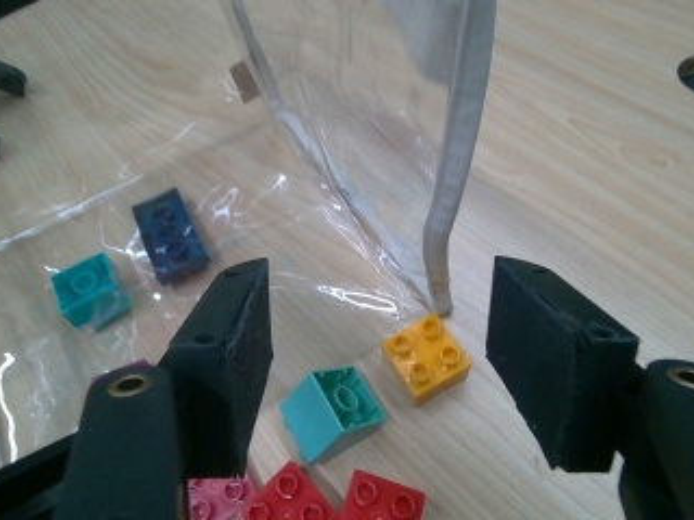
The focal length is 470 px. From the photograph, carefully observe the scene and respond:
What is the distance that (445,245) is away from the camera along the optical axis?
18.1cm

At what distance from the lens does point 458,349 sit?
0.219 metres

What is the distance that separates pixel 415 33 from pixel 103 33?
421 millimetres

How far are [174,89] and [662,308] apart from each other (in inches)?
14.64

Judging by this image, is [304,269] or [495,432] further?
[304,269]

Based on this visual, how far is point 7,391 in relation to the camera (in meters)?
0.256

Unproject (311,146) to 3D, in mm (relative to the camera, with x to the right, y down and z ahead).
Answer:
(-25, -79, 326)

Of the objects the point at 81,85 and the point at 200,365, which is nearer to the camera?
the point at 200,365

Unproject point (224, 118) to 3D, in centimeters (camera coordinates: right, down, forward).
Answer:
(-9.3, -10.8, 35.7)

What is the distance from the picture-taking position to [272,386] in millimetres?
243

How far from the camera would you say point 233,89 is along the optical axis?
0.374 meters

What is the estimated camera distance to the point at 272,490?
0.198m

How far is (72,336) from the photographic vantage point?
0.270 meters

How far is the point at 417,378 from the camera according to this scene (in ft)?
0.705

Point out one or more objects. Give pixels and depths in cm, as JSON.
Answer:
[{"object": "yellow brick", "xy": [426, 356], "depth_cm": 22.3}]

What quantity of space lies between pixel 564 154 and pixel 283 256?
0.628 feet

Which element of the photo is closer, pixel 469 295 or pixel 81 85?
pixel 469 295

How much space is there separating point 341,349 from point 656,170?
0.222 meters
